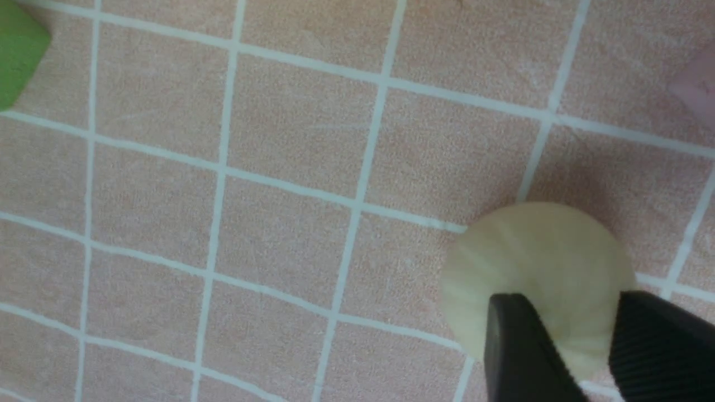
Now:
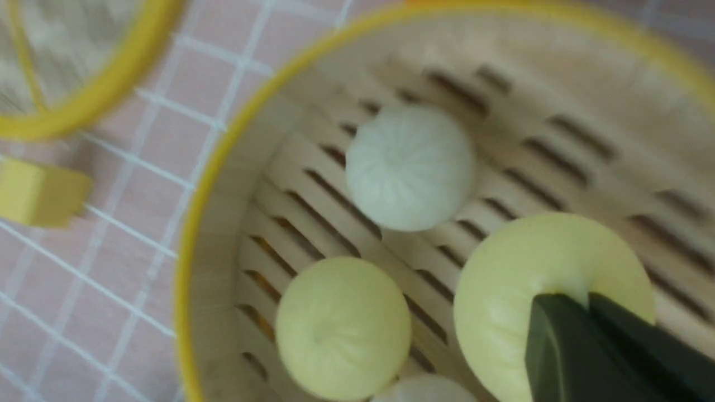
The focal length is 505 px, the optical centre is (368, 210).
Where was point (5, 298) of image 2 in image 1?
out of view
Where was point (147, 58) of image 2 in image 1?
out of view
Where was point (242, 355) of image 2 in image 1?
out of view
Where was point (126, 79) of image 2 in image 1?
out of view
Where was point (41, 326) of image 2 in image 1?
out of view
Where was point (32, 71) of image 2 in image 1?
out of view
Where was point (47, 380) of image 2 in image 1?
out of view
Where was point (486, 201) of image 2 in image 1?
out of view
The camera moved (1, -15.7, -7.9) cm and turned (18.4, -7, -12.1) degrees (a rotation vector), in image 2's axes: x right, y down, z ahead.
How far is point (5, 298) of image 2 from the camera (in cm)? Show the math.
Same point in image 1: out of view, so can't triangulate
Depth ≈ 34.6 cm
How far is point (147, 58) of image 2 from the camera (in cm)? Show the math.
Same point in image 1: out of view, so can't triangulate
Depth ≈ 29.7 cm
